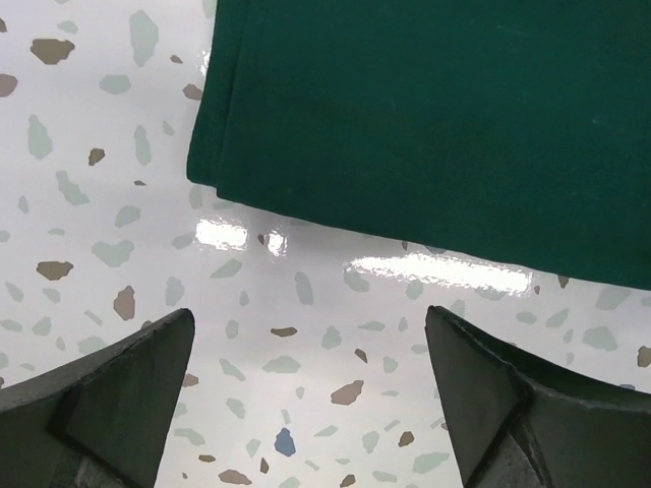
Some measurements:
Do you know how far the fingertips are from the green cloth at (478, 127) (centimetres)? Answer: Approximately 11.5 centimetres
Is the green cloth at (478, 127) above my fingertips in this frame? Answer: Yes
